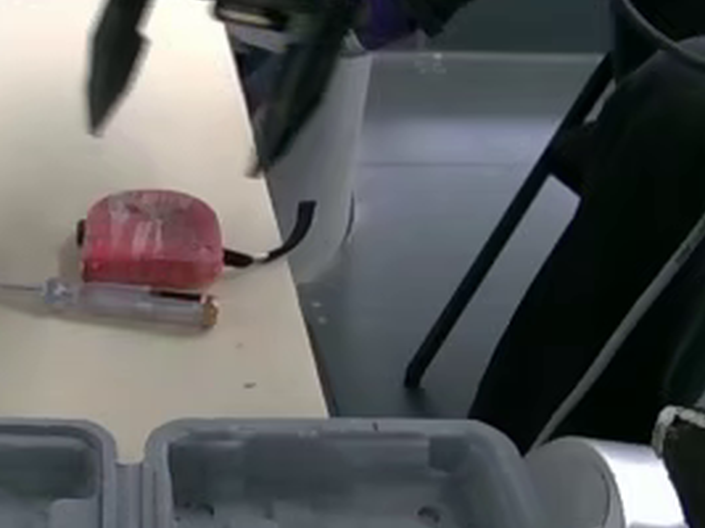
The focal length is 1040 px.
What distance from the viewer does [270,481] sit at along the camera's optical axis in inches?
12.59

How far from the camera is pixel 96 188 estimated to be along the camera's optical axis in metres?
0.47

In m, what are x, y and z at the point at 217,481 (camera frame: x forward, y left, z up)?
(0.317, 0.041, -0.067)

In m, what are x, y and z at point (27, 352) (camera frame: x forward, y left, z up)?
(0.374, 0.119, -0.032)

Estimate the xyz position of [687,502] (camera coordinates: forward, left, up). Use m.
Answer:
(0.105, -0.033, -0.023)

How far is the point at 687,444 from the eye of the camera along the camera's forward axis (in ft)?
0.34

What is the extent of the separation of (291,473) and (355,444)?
0.073 feet

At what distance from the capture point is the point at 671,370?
912 mm

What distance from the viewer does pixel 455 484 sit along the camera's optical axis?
12.86 inches

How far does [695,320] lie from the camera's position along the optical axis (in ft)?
2.93

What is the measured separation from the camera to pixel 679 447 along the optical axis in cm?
10.8

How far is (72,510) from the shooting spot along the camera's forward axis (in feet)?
0.94

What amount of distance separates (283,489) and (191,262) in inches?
4.86

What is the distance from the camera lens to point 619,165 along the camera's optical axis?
2.913 feet
